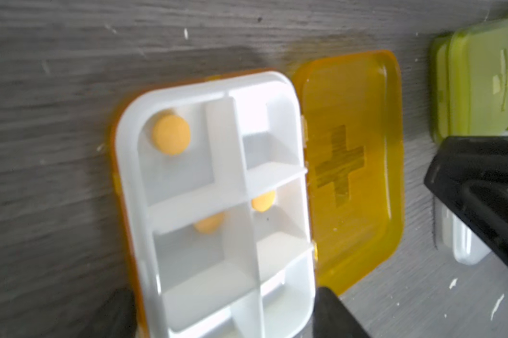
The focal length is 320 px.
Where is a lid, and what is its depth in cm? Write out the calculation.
Location: (349, 88)
Opposite edges: (343, 56), (369, 271)
Span in pixels = sqrt((369 - 343)^2 + (271 - 56)^2) = 217 px
Actual span: about 10.3 cm
Depth = focal length * actual span / span in pixels = 320 * 10.3 / 217 = 15.2 cm
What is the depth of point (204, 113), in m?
0.10
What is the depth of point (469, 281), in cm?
25.7
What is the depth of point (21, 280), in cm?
8.3
